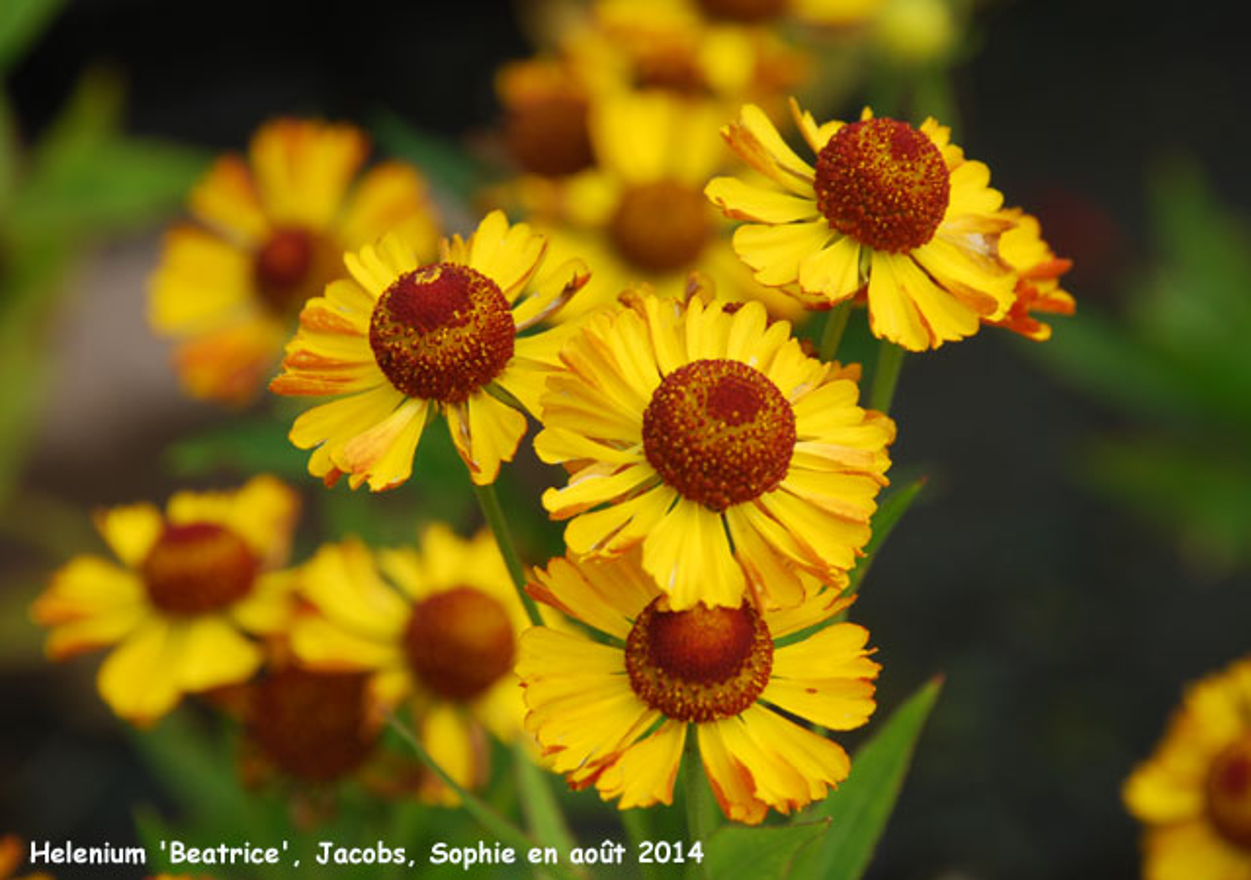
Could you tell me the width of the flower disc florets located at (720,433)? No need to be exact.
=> 20 mm
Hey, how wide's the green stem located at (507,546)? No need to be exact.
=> 2 mm
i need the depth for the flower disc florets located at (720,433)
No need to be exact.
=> 259 mm
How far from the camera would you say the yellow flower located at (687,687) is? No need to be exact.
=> 268 mm
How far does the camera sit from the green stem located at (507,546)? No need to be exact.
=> 279 mm
